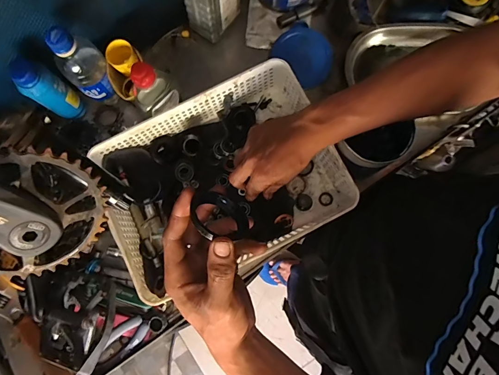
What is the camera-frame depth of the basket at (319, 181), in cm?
50.9
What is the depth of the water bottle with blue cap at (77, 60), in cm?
49.9
